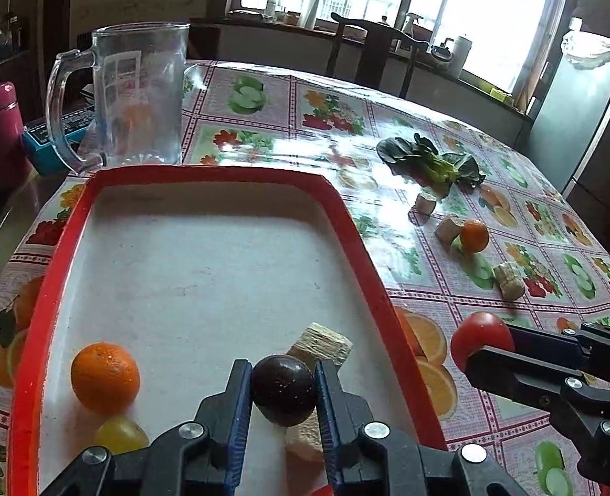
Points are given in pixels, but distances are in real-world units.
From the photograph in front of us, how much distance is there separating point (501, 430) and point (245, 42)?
1673 mm

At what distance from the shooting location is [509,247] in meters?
0.36

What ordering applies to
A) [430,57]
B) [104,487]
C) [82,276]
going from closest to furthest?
[104,487]
[82,276]
[430,57]

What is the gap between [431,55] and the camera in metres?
1.39

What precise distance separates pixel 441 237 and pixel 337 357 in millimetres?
218

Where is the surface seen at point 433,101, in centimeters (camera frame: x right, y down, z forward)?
(68.1, -78.4, 148.7)

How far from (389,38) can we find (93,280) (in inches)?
61.02

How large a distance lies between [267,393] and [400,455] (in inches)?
2.14

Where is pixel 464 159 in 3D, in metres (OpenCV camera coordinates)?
(0.248, -0.141, 0.447)

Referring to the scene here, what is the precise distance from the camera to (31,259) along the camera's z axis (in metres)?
0.18

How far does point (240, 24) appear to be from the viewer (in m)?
1.27

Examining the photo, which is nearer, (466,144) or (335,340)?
(335,340)

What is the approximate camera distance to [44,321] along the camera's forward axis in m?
0.13

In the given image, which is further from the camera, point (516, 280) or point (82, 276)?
point (516, 280)

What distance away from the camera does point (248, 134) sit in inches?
14.62

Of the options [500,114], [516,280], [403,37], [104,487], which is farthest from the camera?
[500,114]

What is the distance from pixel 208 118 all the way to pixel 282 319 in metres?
0.29

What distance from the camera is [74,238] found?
7.20 inches

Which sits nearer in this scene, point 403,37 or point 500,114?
point 403,37

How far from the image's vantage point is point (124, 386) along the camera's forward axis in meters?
0.12

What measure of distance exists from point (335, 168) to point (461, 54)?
161.1 cm

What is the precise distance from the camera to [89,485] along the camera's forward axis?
45mm

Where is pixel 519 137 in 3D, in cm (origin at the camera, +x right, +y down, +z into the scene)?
(129.1, -69.7, 155.8)
